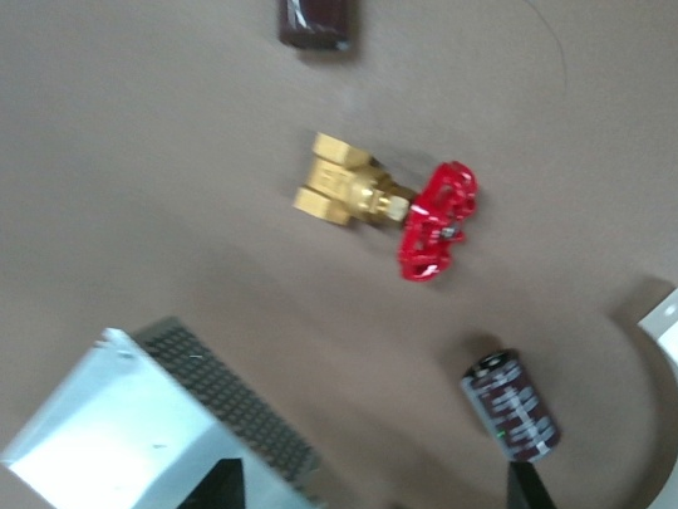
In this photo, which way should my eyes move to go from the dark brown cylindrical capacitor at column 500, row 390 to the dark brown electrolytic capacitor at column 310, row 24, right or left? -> Left.
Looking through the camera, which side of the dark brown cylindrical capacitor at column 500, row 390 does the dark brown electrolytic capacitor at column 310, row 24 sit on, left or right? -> Left.
